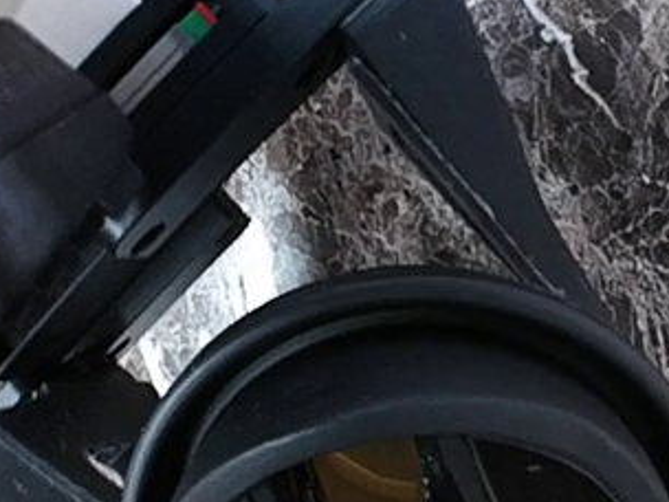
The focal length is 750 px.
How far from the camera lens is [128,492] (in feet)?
0.329

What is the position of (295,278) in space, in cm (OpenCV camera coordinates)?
(-1.2, 0.9, 23.8)

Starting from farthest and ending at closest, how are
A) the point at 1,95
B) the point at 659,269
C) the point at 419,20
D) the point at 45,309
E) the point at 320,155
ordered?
the point at 320,155 > the point at 659,269 > the point at 45,309 > the point at 419,20 > the point at 1,95

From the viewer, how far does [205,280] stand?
0.247m

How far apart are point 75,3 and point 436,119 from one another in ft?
0.203

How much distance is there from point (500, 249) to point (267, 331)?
0.157ft

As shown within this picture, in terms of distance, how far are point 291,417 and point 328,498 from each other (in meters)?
0.016

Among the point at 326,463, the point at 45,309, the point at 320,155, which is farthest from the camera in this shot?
the point at 320,155

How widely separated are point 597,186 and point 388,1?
12.5cm

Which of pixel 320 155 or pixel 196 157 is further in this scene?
pixel 320 155

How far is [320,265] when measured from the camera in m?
0.236

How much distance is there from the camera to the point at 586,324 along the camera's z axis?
90mm

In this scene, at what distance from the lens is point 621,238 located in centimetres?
20.7

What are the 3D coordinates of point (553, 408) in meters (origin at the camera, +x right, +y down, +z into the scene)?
(0.023, 0.017, 0.078)

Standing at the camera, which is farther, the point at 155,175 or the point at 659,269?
the point at 659,269

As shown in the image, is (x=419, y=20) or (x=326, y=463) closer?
(x=326, y=463)

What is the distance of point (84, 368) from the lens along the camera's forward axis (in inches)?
6.29

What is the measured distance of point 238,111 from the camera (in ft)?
0.373

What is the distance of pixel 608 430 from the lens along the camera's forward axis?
81 mm

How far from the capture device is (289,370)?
9.2cm

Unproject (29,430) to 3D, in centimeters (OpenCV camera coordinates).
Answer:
(-5.6, 3.3, 12.8)

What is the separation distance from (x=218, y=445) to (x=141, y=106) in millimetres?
57

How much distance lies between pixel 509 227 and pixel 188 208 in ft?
0.176
